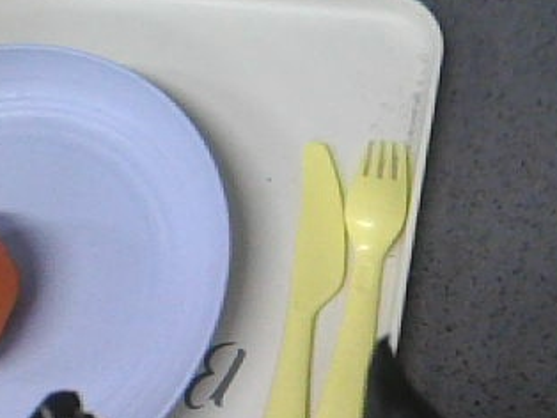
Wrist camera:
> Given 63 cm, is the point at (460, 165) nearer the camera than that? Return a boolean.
true
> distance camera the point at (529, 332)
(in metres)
0.358 m
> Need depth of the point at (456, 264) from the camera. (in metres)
0.372 m
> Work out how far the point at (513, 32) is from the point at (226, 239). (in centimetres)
16.9 cm
